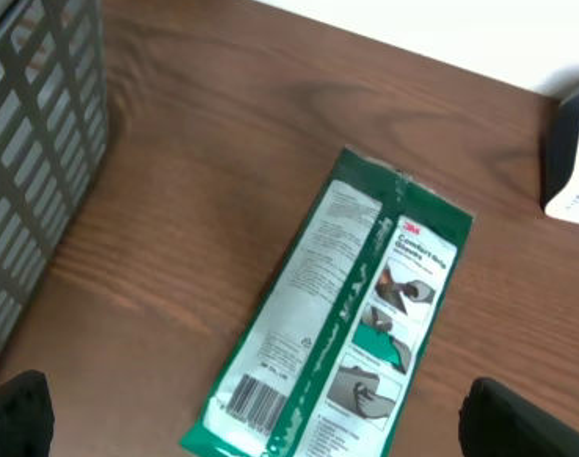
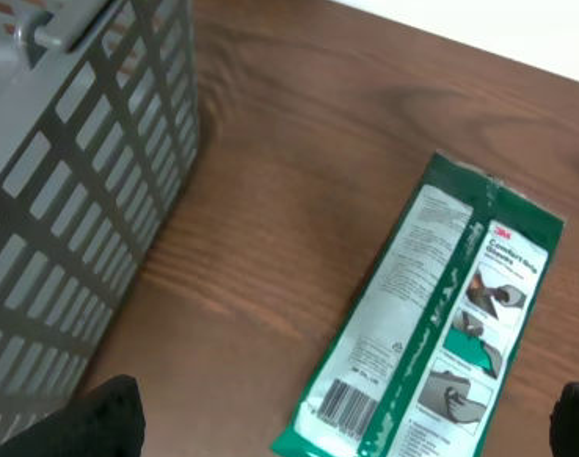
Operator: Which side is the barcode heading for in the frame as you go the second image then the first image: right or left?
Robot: left
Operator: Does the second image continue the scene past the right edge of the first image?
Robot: no
